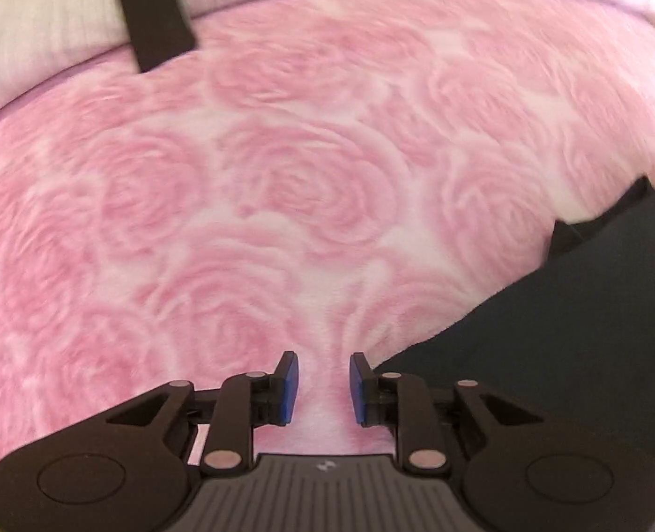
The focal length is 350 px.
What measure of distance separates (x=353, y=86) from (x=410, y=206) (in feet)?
0.422

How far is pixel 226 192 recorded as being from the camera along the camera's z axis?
0.764ft

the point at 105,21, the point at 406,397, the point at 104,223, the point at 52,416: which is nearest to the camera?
the point at 406,397

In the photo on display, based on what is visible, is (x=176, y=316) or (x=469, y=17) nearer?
(x=176, y=316)

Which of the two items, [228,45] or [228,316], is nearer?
[228,316]

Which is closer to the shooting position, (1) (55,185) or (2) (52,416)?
(2) (52,416)

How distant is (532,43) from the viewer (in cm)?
32.0

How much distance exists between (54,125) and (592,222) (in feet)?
1.747

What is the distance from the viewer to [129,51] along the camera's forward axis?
0.313 meters

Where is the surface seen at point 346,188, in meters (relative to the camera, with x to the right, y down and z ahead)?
(0.012, -0.052, 0.231)

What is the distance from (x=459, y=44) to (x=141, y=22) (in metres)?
0.360

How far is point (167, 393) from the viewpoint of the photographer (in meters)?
0.085

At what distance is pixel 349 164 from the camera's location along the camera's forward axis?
0.239 m

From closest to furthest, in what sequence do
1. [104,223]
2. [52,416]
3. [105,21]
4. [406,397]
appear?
[406,397]
[52,416]
[104,223]
[105,21]

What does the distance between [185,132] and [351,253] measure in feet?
0.563

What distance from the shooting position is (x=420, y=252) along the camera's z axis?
0.698 feet

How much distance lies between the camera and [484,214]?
0.732 ft

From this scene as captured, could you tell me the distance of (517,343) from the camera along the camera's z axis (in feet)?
0.574

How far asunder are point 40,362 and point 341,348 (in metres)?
0.224

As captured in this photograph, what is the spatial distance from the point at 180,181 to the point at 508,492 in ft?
0.849

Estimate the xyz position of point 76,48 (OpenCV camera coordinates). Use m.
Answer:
(-0.315, -0.278, 0.287)

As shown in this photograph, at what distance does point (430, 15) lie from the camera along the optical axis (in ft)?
1.080

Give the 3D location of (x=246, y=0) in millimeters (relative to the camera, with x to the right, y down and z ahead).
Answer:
(-103, -340, 342)
